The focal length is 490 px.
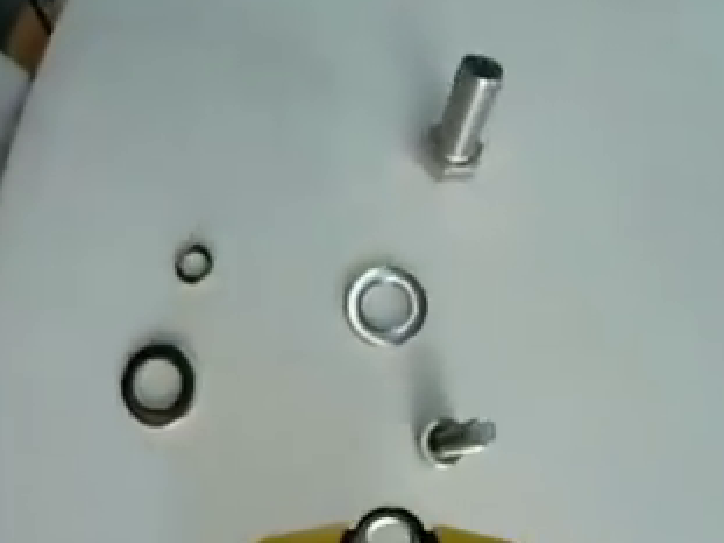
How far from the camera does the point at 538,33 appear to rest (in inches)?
11.74

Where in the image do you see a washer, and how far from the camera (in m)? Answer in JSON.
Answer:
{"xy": [394, 541], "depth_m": 0.116}

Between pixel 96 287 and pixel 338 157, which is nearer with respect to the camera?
pixel 96 287

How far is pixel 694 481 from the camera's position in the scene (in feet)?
0.607

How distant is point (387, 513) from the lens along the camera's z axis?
0.115 meters

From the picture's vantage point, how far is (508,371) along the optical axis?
0.667ft

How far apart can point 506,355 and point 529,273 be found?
0.042m

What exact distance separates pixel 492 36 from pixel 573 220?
0.142 meters

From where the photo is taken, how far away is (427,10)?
0.977ft

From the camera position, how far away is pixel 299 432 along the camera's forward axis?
189 millimetres

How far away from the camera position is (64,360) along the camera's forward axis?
0.639 ft

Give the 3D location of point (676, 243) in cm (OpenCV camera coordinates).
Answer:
(17.6, -1.9, 23.7)

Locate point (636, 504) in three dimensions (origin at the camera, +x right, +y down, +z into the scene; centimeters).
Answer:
(12.5, 10.3, 18.1)

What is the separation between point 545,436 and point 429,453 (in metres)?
0.052

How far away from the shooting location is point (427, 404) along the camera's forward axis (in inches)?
7.72

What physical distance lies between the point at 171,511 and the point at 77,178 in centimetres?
17.8

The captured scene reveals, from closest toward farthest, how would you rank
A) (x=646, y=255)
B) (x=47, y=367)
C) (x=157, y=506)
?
(x=157, y=506) < (x=47, y=367) < (x=646, y=255)

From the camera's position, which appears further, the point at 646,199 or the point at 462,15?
the point at 462,15
